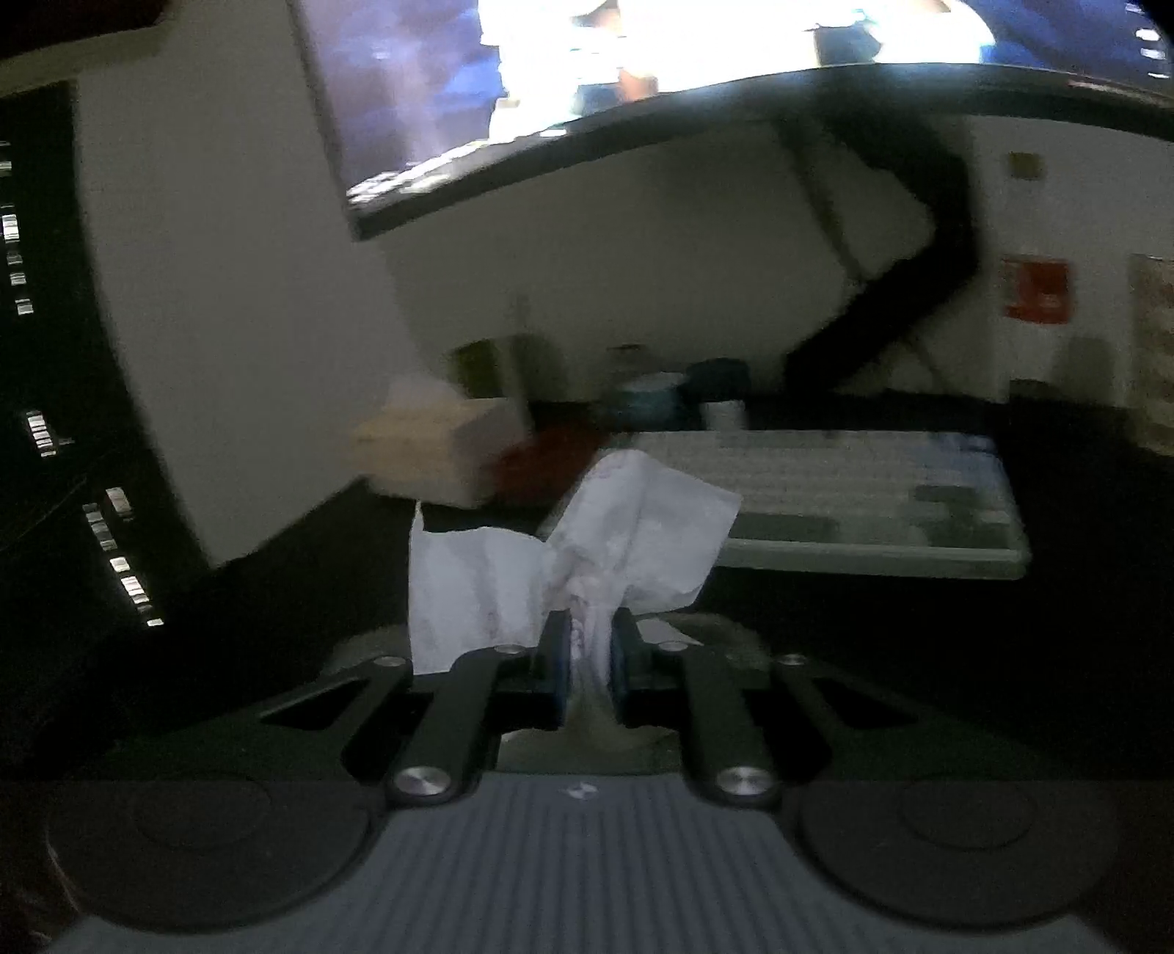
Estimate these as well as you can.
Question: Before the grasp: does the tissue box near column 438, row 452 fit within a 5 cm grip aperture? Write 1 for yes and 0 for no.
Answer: 0

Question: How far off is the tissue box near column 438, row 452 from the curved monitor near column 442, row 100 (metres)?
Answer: 0.277 m.

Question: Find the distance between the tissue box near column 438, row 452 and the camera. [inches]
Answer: 17.6 in.

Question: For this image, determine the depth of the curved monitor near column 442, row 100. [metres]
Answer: 0.290 m.

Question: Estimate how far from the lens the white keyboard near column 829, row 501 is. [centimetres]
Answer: 31.0 cm.

